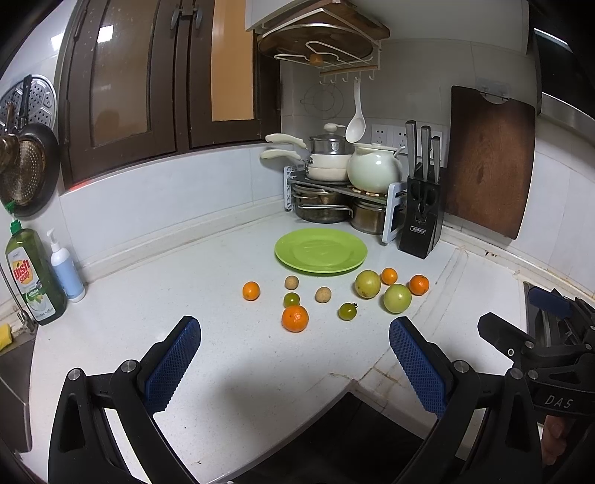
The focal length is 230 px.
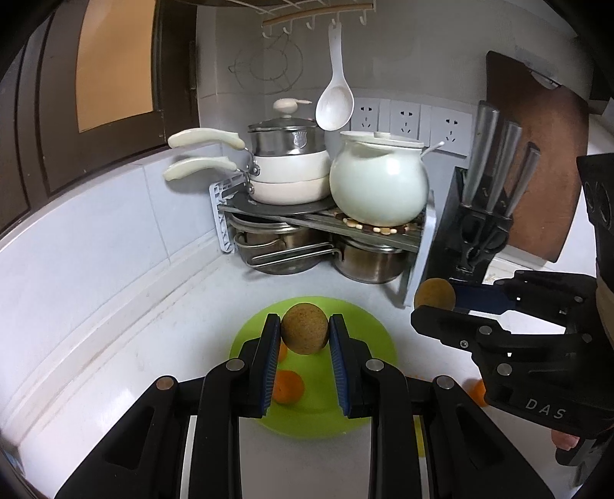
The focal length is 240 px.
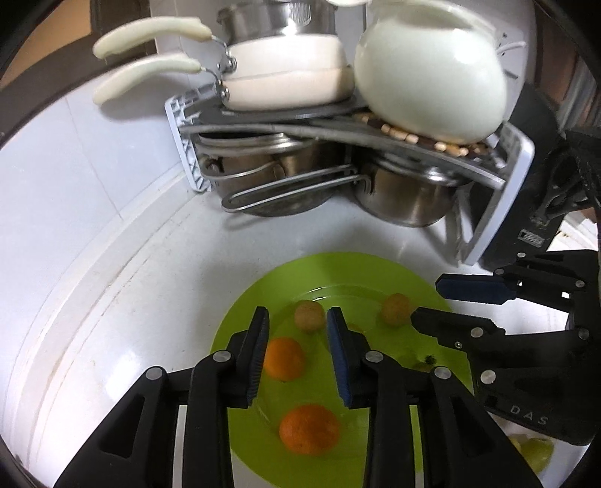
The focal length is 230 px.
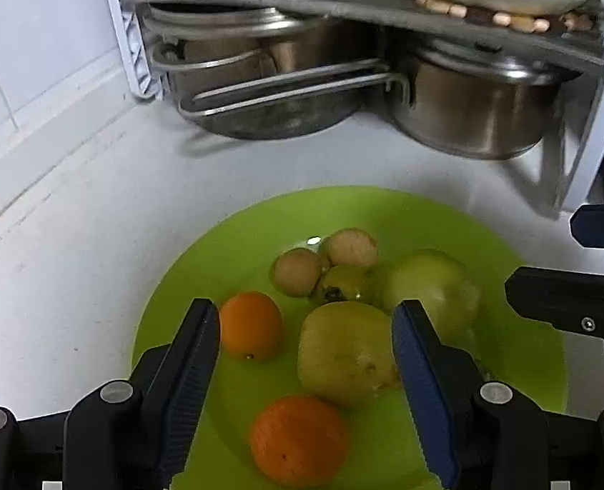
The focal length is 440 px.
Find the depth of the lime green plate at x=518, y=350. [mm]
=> about 203 millimetres
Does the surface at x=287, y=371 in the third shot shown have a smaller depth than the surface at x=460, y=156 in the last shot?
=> yes
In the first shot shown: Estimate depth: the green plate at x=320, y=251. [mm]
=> about 555 millimetres
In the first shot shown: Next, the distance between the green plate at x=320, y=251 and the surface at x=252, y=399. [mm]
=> about 384 millimetres
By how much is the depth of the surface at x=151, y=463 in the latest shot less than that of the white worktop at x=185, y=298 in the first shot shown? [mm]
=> 342 millimetres
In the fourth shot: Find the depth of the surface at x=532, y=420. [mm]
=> about 69 millimetres
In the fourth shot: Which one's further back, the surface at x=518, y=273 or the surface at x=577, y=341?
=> the surface at x=577, y=341
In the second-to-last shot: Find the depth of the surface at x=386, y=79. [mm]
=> about 131 millimetres
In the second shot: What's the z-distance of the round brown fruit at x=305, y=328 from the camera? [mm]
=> about 109 millimetres
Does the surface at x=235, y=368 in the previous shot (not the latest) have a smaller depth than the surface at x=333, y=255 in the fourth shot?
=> yes
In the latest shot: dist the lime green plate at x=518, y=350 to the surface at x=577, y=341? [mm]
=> about 49 millimetres
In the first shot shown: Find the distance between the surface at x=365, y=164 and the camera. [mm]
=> about 535 millimetres
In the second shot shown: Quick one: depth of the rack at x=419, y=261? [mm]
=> about 300 millimetres
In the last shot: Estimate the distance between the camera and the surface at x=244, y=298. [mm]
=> about 214 millimetres
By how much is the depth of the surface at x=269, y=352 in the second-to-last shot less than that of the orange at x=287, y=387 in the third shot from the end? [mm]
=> 72 millimetres
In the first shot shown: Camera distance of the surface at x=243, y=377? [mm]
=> about 266 millimetres
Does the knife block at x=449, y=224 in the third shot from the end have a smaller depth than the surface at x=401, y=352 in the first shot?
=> no
